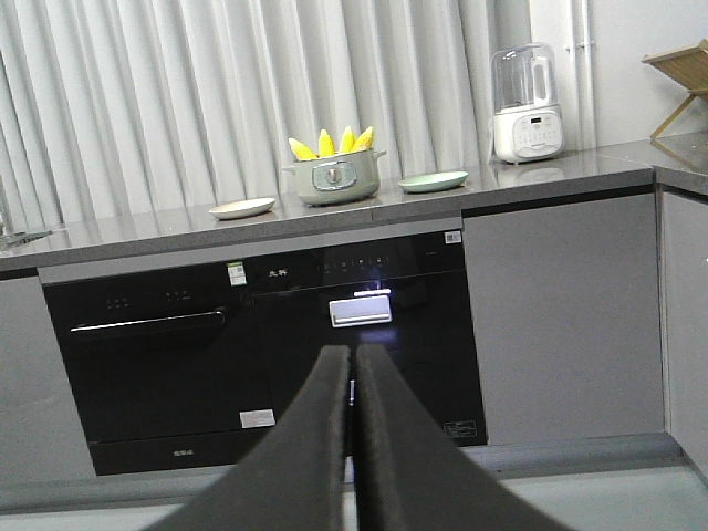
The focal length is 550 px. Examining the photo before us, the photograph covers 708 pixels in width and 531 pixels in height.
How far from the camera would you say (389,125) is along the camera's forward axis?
1972 millimetres

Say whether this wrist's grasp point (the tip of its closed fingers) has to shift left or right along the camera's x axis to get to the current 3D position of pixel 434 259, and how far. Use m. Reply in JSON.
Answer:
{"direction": "right", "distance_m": 0.208}

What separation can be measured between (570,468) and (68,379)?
58.01 inches

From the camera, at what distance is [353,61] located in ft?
6.429

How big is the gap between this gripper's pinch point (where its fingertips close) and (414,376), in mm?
1445

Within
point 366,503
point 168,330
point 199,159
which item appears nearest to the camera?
point 366,503

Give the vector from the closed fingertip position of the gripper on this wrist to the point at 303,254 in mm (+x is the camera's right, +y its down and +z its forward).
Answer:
(-136, -13, 1326)

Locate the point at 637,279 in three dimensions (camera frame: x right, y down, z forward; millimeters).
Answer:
(718, 78, 1415)

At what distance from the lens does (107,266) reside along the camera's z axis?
1.533m

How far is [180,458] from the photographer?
166.1 centimetres

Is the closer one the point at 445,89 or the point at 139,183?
the point at 445,89

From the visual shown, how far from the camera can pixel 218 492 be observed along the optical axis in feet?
0.219

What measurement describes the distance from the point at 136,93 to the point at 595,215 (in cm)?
162.4

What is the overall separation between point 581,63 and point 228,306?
1.410m

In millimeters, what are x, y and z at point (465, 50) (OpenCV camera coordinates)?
(383, -693, 1930)

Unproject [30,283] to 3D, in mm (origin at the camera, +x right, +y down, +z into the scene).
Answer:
(-914, 99, 1562)

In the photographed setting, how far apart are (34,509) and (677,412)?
191.5cm

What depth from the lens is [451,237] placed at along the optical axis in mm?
1430

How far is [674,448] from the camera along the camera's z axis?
1512 mm

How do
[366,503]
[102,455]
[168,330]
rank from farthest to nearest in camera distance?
[102,455], [168,330], [366,503]

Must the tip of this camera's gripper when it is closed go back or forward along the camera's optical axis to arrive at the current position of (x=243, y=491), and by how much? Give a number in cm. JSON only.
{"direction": "back", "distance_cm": 5.4}

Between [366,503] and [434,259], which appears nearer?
[366,503]

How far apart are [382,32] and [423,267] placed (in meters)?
0.930

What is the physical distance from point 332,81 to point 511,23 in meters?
0.647

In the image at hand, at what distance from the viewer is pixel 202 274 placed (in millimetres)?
1514

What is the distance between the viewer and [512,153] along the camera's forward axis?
5.874 feet

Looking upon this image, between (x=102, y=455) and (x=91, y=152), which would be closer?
(x=102, y=455)
